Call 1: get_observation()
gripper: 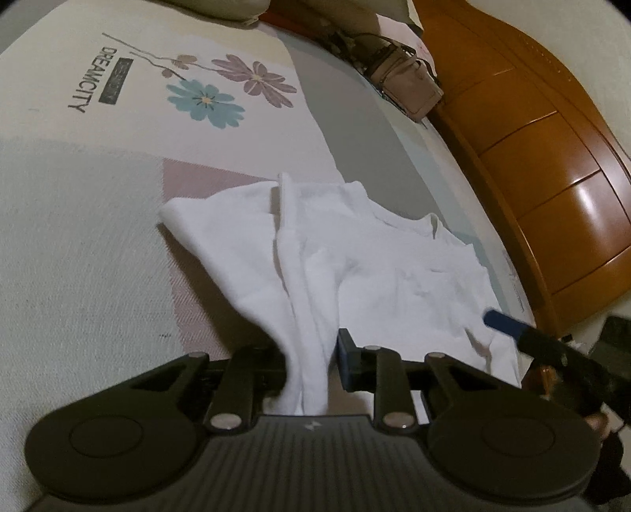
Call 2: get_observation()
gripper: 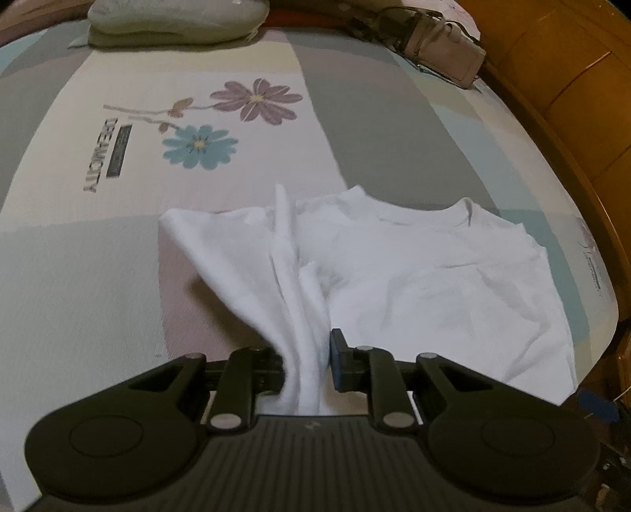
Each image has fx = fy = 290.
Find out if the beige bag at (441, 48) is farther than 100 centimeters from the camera Nope
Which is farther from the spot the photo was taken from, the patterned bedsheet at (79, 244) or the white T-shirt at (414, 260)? The white T-shirt
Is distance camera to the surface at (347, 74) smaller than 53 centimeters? Yep
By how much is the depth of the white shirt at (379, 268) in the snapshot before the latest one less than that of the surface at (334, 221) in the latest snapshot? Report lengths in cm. 3.9 centimeters
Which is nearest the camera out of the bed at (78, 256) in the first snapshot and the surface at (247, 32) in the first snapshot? The bed at (78, 256) in the first snapshot
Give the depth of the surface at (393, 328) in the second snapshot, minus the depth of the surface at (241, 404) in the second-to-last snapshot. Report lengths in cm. 14.3 centimeters
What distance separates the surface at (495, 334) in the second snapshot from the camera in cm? Approximately 23.8 centimeters
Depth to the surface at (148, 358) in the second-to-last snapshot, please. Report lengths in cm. Approximately 10.5 centimeters
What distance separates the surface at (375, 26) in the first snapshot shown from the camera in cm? Approximately 58.0 centimeters
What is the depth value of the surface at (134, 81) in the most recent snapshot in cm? Approximately 26.7 centimeters
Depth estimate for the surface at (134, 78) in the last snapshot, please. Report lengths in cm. Approximately 27.0 centimeters
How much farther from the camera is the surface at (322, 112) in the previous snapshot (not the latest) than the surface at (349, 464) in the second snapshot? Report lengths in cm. 28.8 centimeters
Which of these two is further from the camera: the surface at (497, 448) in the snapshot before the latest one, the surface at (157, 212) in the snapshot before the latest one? The surface at (157, 212) in the snapshot before the latest one
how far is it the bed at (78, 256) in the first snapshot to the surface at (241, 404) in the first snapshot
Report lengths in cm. Approximately 9.9 centimeters
